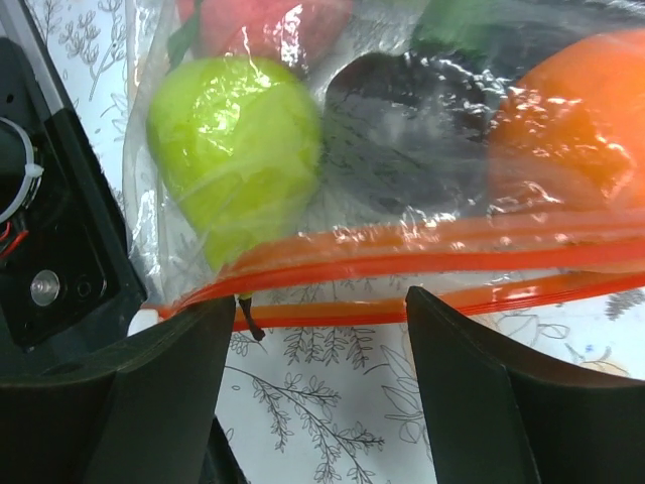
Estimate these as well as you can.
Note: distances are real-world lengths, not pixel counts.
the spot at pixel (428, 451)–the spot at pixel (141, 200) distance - 191 mm
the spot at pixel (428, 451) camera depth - 165 mm
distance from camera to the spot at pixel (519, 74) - 138 mm
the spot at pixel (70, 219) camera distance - 224 mm
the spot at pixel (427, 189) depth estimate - 158 mm
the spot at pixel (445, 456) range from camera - 101 mm
